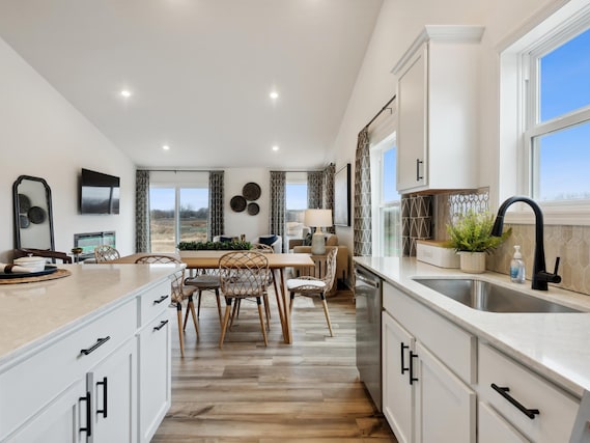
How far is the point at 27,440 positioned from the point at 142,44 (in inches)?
182

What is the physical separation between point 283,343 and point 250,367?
0.56 meters

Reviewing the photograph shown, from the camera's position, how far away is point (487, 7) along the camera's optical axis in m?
1.89

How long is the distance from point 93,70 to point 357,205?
4242 mm

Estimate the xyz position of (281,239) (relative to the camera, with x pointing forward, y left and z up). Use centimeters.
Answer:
(804, 34, -43)

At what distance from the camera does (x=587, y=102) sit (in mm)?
1419

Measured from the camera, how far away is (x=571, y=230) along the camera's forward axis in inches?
54.9

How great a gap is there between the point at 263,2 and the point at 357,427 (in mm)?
4167

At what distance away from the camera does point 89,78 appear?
4.76 meters

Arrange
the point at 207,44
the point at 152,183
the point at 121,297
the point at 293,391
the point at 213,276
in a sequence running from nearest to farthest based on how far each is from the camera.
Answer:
the point at 121,297 → the point at 293,391 → the point at 213,276 → the point at 207,44 → the point at 152,183

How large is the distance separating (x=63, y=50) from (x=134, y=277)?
424cm

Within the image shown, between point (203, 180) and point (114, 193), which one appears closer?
point (114, 193)

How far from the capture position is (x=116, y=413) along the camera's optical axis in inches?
49.2

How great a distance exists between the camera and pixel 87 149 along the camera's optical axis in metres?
5.83

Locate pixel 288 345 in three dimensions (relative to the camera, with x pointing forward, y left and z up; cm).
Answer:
(309, 6, -117)

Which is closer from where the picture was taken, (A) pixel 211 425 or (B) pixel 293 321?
(A) pixel 211 425

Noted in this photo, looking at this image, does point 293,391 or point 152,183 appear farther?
point 152,183

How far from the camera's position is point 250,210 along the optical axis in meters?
8.24

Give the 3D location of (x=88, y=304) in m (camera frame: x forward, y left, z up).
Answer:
(1.12, 0.72, -0.29)

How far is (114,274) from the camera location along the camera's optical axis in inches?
68.3

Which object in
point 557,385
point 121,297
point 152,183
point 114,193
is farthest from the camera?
point 152,183

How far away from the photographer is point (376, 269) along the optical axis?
192 cm

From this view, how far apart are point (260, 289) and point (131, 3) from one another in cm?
352
